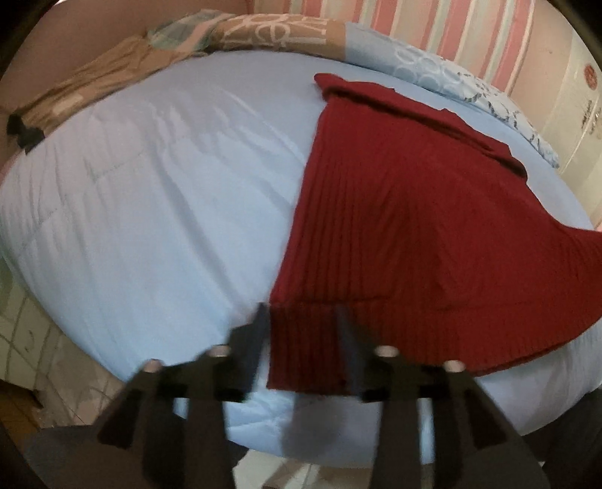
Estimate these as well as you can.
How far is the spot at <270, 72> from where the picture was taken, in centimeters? 41.8 cm
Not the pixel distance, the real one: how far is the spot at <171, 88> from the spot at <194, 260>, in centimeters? 41.3 cm
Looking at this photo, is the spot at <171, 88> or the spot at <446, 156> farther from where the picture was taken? The spot at <171, 88>
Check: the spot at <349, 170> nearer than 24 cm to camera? Yes
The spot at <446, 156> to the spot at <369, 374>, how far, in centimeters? 27.7 cm
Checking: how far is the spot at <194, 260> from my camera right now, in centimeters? 13.3 cm
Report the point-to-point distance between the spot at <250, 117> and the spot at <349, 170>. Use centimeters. 13.7 cm
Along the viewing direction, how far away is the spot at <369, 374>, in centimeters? 6.9 cm
